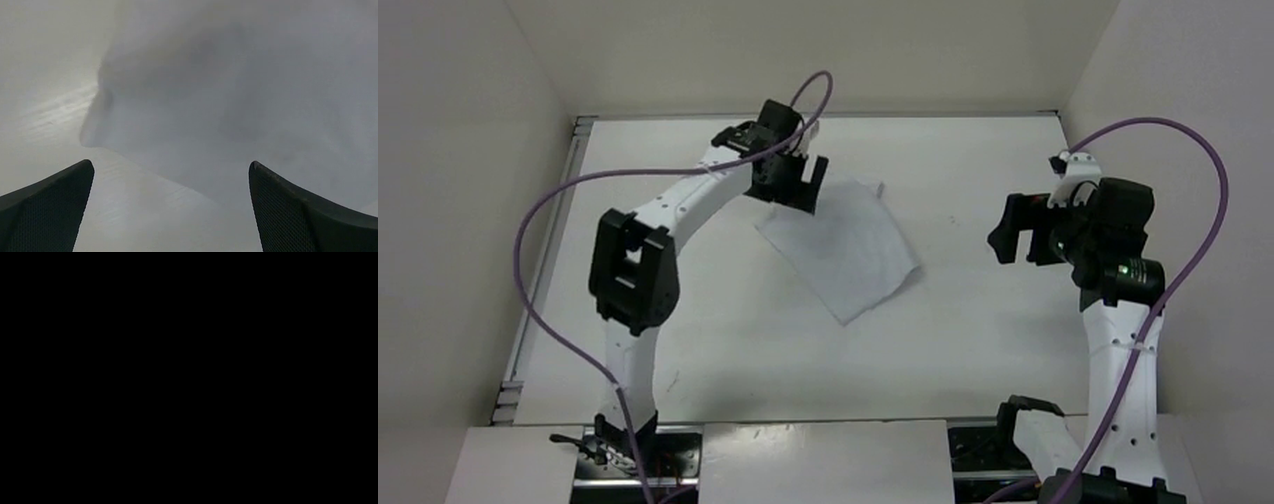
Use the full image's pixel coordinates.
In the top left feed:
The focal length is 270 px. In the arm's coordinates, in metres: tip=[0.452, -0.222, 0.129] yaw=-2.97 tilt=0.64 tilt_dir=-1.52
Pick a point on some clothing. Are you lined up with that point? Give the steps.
Clothing: pixel (255, 70)
Going straight down, the gripper lands at: (163, 122)
Error right in the picture ≈ 0.086 m
Error up in the picture ≈ 0.050 m
Picture right, in the arm's axes = (cos(yaw), sin(yaw)) = (cos(-2.97), sin(-2.97)) = (-0.985, -0.171)
Picture up, in the arm's axes = (-sin(yaw), cos(yaw)) = (0.171, -0.985)
Move = error right * picture right + error up * picture up = 0.086 * (-0.985, -0.171) + 0.050 * (0.171, -0.985) = (-0.076, -0.064) m
New position = tip + move = (0.452, -0.222) + (-0.076, -0.064) = (0.376, -0.286) m
Length of the move = sqrt((-0.076)^2 + (-0.064)^2) = 0.099 m
Lined up (within 0.02 m)? 0.099 >= 0.02, so no
